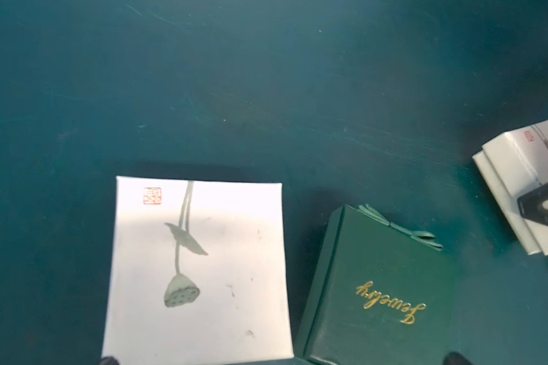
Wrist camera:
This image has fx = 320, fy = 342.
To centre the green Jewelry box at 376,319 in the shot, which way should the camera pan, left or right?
right
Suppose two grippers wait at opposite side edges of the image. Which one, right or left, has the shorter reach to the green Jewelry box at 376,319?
right
